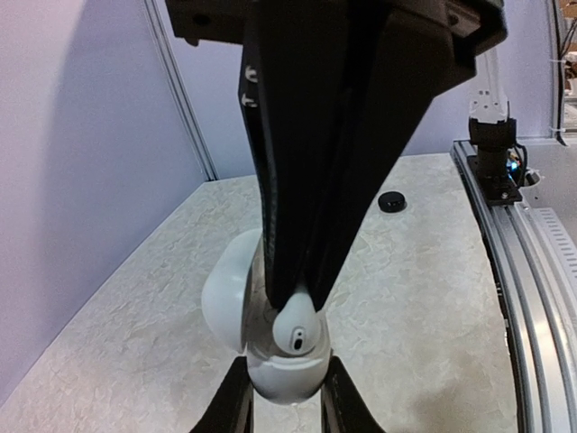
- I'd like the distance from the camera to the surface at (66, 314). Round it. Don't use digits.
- Forty-nine centimetres.
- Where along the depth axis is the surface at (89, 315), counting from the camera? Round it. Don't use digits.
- Forty-eight centimetres.
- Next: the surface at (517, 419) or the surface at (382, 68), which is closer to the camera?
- The surface at (382, 68).
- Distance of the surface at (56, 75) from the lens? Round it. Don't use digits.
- Forty-eight centimetres.
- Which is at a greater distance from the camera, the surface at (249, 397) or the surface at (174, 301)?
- The surface at (174, 301).
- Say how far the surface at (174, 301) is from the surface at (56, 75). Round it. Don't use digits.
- Fifty-four centimetres.
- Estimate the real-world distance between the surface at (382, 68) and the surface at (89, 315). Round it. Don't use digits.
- Sixty-two centimetres.
